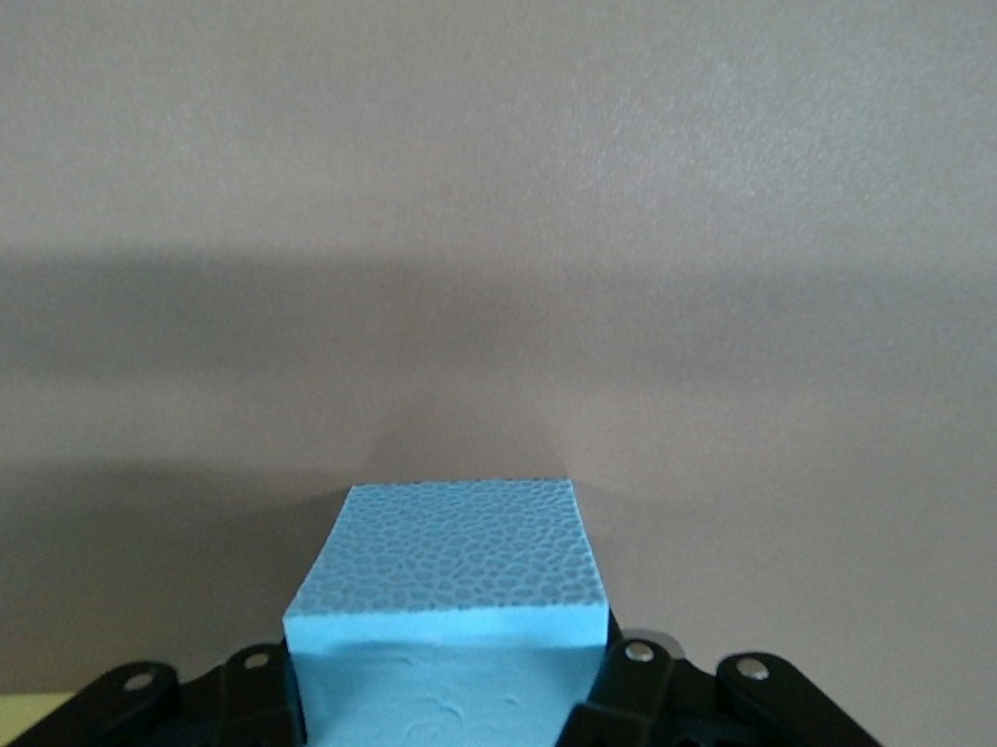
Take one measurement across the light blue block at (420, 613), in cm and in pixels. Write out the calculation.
True size ≈ 5.7 cm
Endpoints: (285, 613), (608, 613)
Size in the image = 608 − 285 = 323 px
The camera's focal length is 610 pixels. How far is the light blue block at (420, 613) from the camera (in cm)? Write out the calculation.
Distance from the camera = focal length × true size ÷ size in the image = 610 × 5.7 ÷ 323 = 10.8 cm
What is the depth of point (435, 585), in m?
0.112
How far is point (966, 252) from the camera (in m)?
0.155
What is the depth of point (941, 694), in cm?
18.8
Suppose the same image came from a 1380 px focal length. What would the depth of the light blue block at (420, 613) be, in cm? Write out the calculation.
Distance from the camera = focal length × true size ÷ size in the image = 1380 × 5.7 ÷ 323 = 24.4 cm
